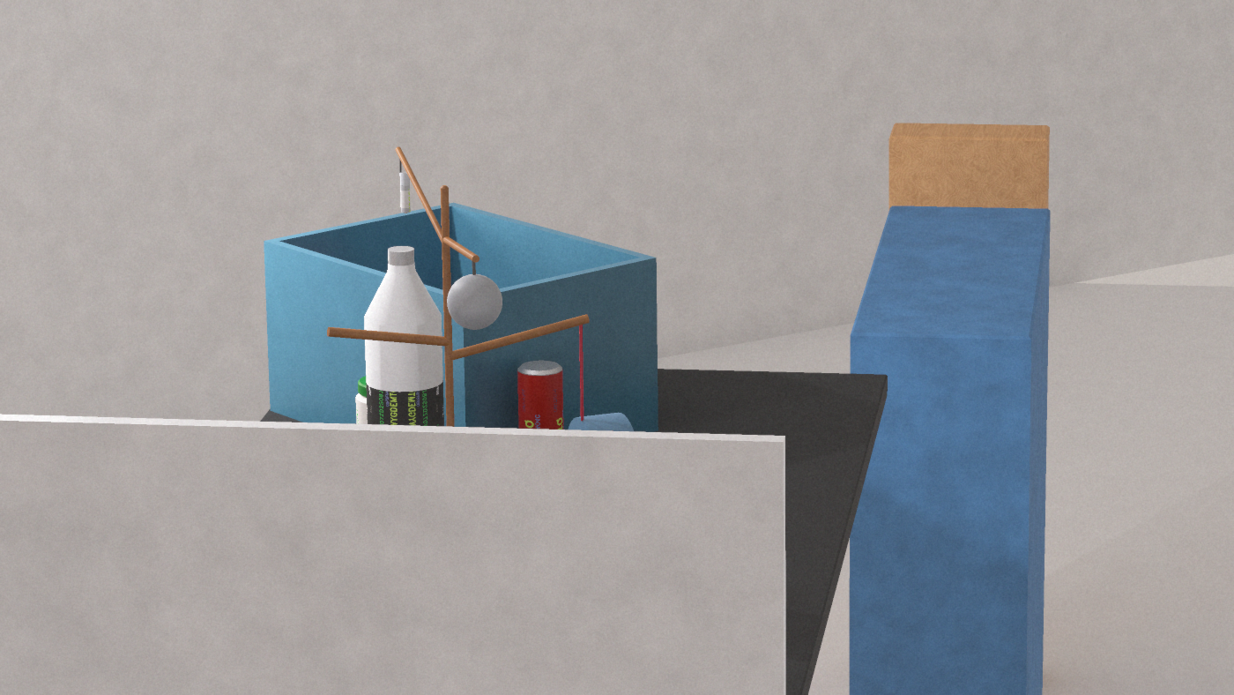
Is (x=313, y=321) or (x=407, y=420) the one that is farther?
(x=313, y=321)

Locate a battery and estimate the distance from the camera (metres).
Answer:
[405,192], 4.290 metres

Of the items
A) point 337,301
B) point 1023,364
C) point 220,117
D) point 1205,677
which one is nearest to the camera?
point 337,301

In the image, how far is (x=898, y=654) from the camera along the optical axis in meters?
5.586

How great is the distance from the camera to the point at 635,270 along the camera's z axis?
4805 millimetres

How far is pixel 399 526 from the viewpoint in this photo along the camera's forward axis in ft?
12.125

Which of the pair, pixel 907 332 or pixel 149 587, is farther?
pixel 907 332

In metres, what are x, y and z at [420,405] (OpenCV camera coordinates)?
(-0.223, 0.066, 4.511)

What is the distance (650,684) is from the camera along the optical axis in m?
3.703

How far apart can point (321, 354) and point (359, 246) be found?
0.638 feet

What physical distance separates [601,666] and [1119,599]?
3.481 m

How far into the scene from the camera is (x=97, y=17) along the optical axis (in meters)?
7.748

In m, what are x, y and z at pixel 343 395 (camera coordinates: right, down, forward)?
(-0.336, 0.059, 4.859)

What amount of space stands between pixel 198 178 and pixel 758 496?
4439 mm

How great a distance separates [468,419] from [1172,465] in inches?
134.16

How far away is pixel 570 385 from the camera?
187.88 inches

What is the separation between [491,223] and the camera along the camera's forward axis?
5041 millimetres

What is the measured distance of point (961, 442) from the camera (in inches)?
216.17
